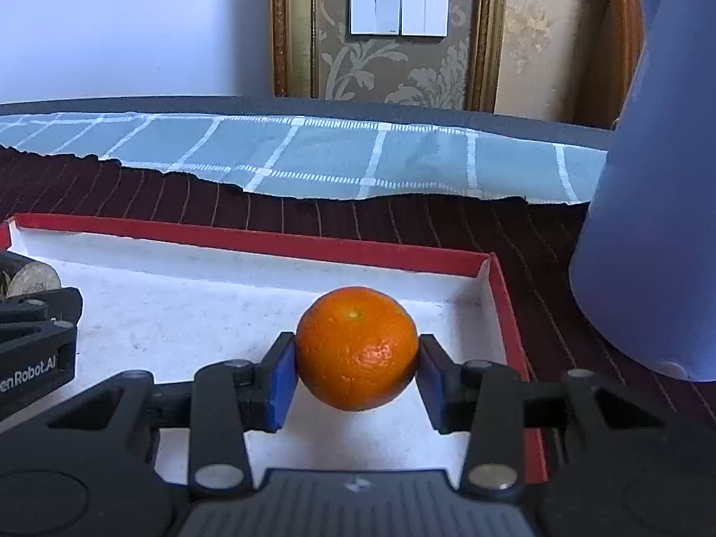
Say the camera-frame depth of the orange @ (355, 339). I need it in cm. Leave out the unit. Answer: 12.7
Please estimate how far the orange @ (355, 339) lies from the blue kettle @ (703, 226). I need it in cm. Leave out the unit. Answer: 17.5
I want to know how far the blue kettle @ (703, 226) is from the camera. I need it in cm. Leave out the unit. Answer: 17.7
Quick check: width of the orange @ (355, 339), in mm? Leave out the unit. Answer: 35
